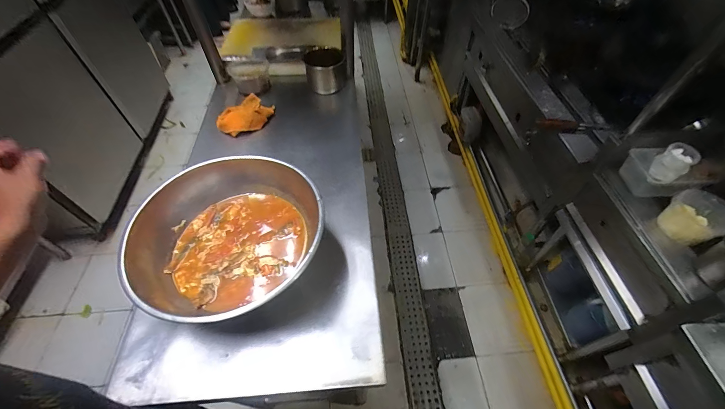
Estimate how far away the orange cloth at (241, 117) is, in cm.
83.5
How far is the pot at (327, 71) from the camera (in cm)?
95.9
